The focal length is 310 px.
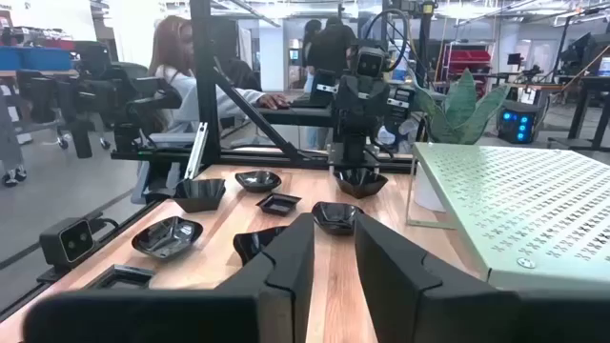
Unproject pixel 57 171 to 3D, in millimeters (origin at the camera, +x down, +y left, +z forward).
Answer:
(-17, 2536, 3144)

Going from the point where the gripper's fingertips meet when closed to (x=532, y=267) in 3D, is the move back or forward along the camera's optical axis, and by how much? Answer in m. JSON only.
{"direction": "forward", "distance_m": 0.072}

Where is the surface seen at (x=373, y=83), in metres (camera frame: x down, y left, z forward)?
(-0.165, -0.124, 0.565)

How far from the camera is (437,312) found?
0.175 ft

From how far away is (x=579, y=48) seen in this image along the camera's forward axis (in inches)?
157.01

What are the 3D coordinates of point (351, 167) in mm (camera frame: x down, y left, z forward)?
(-14, -103, 700)

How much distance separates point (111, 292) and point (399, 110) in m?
0.581

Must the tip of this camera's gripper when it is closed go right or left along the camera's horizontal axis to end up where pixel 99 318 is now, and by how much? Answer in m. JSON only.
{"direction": "left", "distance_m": 0.035}

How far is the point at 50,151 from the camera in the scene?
12.441ft

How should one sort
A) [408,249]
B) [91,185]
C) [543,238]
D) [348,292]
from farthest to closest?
[91,185] → [348,292] → [543,238] → [408,249]

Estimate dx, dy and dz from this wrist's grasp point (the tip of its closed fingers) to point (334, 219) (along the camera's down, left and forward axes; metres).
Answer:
(0.052, -0.034, 0.369)

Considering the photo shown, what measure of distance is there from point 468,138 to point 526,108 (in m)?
4.704

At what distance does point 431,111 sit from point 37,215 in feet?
9.296

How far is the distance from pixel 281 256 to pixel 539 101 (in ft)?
17.905

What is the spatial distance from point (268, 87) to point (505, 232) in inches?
169.00

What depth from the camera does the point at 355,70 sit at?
0.578 metres

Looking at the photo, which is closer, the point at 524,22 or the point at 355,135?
the point at 355,135

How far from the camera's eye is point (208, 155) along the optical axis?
78.1cm

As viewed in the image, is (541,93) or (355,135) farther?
(541,93)

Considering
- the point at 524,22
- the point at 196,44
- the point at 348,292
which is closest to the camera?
the point at 348,292

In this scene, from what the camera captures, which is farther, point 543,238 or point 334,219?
point 334,219

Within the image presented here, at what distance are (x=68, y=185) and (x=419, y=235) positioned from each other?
10.912 feet

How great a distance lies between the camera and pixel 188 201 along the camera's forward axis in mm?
527

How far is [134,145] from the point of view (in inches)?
32.01

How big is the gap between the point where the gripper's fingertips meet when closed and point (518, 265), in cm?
14.3

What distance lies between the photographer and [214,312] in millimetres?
36

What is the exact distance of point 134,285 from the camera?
354mm
